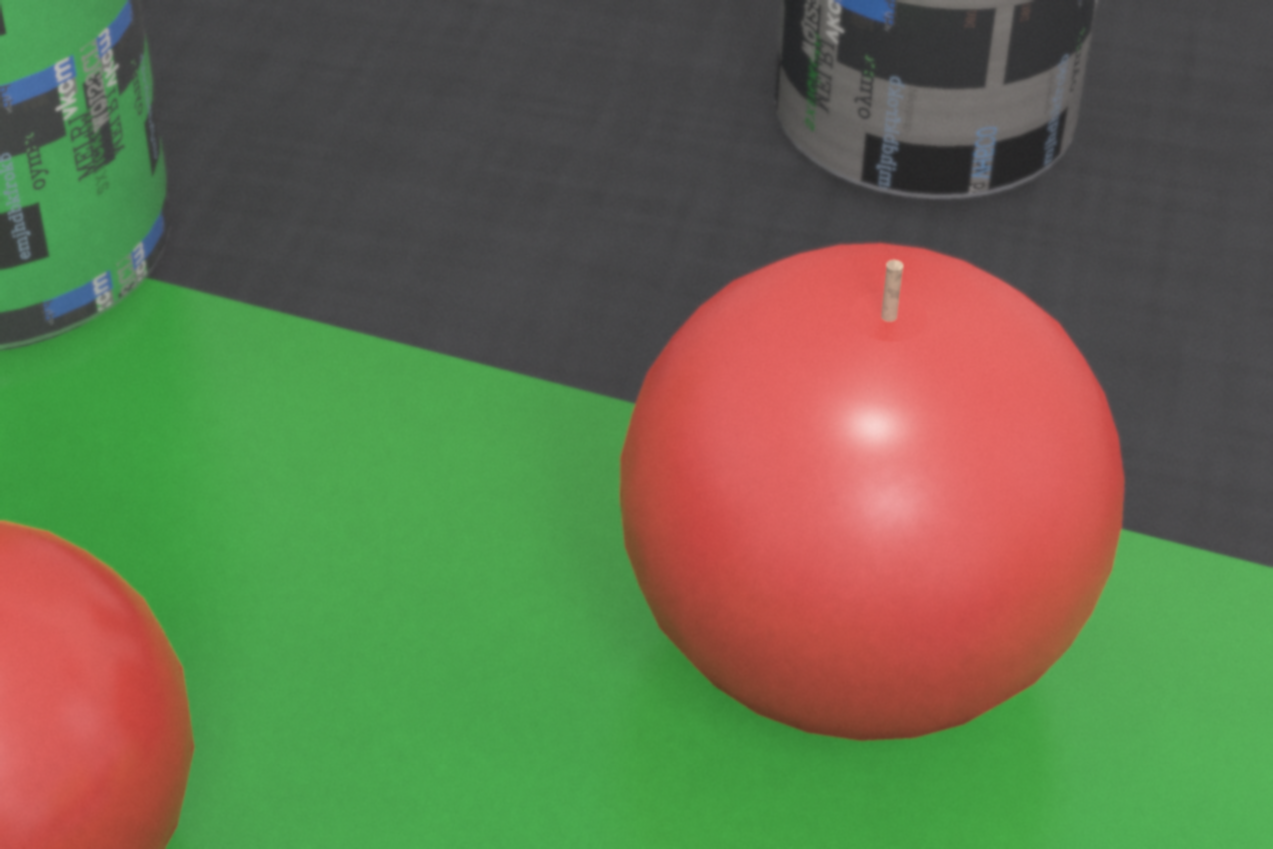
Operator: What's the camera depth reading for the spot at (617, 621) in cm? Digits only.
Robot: 43.3
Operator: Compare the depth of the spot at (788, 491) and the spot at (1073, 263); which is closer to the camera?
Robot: spot at (788, 491)
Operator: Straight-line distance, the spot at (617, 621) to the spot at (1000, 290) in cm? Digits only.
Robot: 9.3
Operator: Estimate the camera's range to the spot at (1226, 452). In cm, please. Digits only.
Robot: 46.8
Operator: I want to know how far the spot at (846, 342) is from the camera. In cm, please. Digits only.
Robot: 37.5
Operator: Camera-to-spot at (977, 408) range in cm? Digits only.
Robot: 36.9
